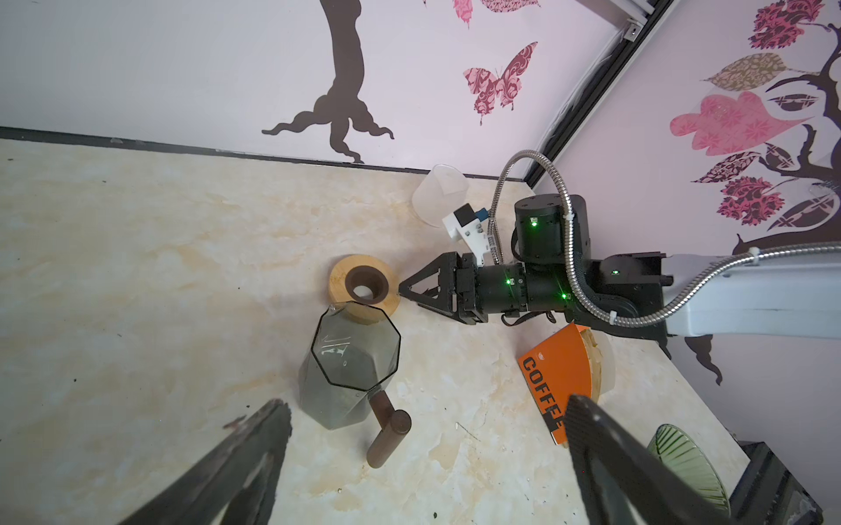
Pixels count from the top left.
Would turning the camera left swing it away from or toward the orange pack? away from
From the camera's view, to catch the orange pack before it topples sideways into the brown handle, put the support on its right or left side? left
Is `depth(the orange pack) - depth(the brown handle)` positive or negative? positive
